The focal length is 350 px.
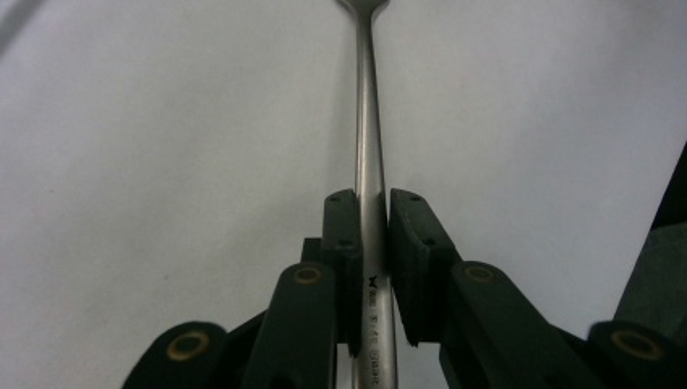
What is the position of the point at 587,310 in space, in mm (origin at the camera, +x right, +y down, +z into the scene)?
(88, 42, 126)

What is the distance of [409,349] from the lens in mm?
114

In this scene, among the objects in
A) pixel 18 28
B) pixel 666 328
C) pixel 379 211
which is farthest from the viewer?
pixel 666 328

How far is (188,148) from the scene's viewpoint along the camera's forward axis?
0.12 metres

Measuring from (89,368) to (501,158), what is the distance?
0.515 ft

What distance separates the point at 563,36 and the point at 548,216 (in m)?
0.07

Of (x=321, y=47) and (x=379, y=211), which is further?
(x=321, y=47)

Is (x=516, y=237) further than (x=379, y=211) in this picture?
Yes

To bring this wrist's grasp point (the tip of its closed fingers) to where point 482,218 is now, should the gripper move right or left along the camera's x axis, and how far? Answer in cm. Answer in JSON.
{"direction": "right", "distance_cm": 4.0}

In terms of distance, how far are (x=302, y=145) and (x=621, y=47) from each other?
0.434 ft

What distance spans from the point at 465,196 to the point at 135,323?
0.395 feet

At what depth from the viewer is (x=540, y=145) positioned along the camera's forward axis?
0.432 ft

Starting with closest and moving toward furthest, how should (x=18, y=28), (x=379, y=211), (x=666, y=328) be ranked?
(x=379, y=211), (x=18, y=28), (x=666, y=328)

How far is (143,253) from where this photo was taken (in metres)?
0.12

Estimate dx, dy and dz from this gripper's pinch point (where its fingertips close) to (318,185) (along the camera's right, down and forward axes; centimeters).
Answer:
(-1.8, -1.1, 1.0)

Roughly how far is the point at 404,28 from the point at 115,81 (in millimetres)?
106

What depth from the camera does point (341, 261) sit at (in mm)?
72

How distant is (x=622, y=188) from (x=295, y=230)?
0.12 meters

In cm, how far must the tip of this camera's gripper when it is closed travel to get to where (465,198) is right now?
3.8

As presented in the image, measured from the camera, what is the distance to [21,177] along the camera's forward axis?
0.12 m

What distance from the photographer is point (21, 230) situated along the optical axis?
114 millimetres

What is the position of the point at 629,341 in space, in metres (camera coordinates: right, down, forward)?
(0.043, 0.022, 0.053)

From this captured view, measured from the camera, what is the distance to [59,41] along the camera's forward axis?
122mm

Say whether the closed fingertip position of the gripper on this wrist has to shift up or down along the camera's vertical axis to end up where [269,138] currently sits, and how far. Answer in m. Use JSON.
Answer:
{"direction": "up", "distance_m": 0.027}

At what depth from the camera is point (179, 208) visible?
11.9cm

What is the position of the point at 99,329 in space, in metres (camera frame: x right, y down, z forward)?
(-0.079, 0.044, 0.113)

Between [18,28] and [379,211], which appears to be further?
[18,28]
